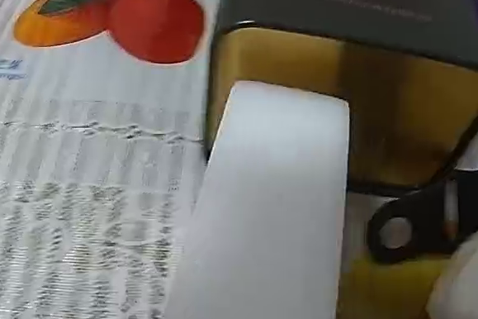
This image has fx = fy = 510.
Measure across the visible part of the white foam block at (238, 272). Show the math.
Physical size ≈ 2.9 cm
Edges: (179, 260), (336, 292)
Apparent size = √((336 - 179)² + (292 - 260)²) = 160 px
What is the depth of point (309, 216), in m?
0.10
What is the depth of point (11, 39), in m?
0.19
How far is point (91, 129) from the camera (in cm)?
17.0
